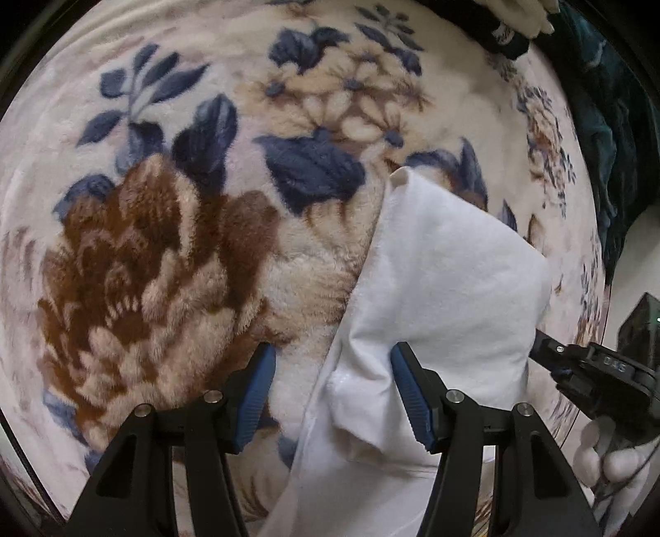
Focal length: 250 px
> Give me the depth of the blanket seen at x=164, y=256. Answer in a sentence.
The distance from the camera to the blanket seen at x=164, y=256 is 8.5 centimetres.
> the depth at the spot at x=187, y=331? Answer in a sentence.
The camera is separated from the spot at x=187, y=331 by 9.0 centimetres.
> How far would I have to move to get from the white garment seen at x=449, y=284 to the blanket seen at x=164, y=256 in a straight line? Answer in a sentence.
The distance from the white garment seen at x=449, y=284 to the blanket seen at x=164, y=256 is 12.9 centimetres.
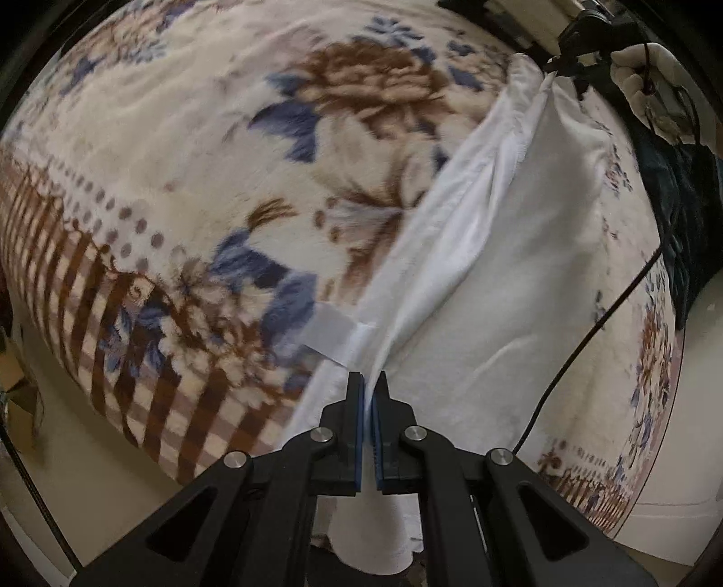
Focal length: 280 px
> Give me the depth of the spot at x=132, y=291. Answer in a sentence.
The distance from the camera to the spot at x=132, y=291 is 13.0 centimetres.
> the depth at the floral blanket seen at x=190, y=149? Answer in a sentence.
The camera is separated from the floral blanket seen at x=190, y=149 by 14.3 centimetres.
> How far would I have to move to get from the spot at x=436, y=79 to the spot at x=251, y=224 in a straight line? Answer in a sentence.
The distance from the spot at x=436, y=79 to the spot at x=251, y=224 is 21.8 centimetres.
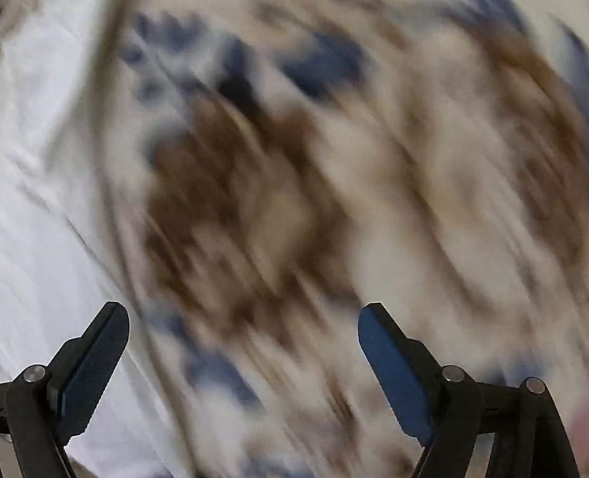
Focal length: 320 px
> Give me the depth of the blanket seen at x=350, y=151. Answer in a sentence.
The distance from the camera to the blanket seen at x=350, y=151 is 16.9 centimetres.
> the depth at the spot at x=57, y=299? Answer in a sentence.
The camera is separated from the spot at x=57, y=299 by 24.7 centimetres.
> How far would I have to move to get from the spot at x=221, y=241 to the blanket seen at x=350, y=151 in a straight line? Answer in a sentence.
The distance from the spot at x=221, y=241 to the blanket seen at x=350, y=151 is 9.4 centimetres.
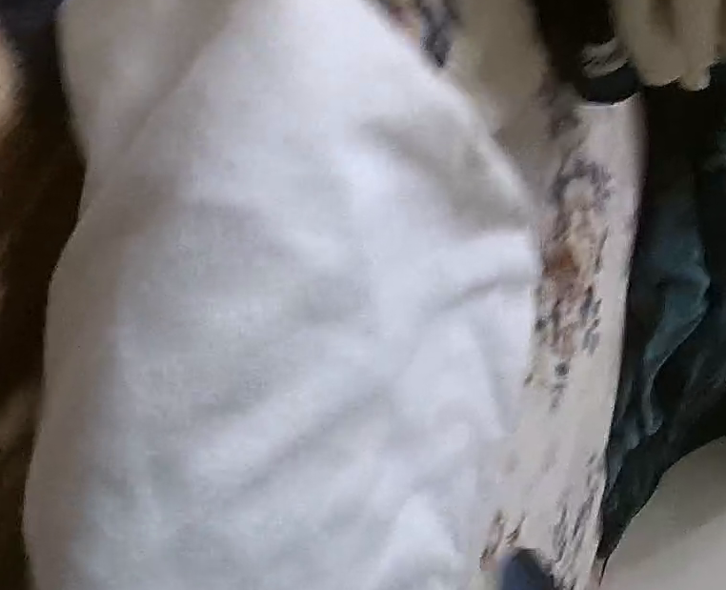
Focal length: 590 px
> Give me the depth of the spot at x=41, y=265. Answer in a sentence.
The distance from the camera to the spot at x=41, y=265 is 8.5 centimetres.
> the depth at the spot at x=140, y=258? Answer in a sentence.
The camera is separated from the spot at x=140, y=258 by 7.1 centimetres.
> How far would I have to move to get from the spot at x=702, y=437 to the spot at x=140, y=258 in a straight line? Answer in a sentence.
The distance from the spot at x=702, y=437 to the spot at x=140, y=258 is 107.0 centimetres.
